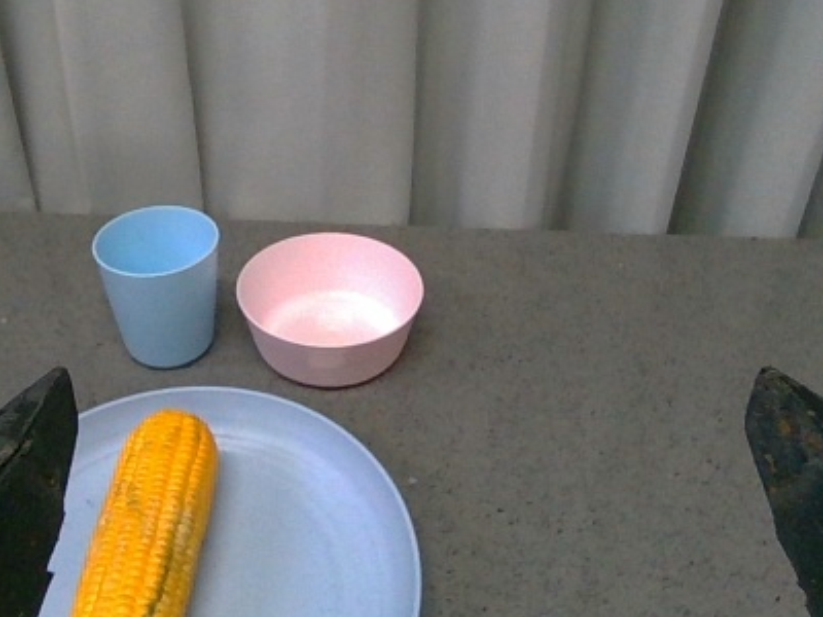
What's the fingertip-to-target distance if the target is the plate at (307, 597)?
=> around 0.326 metres
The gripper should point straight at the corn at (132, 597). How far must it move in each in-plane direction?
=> 0.089 metres left; 0.239 metres down
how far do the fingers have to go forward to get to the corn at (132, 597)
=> around 0.134 metres
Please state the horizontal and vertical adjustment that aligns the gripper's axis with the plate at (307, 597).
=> 0.018 metres left; 0.282 metres down
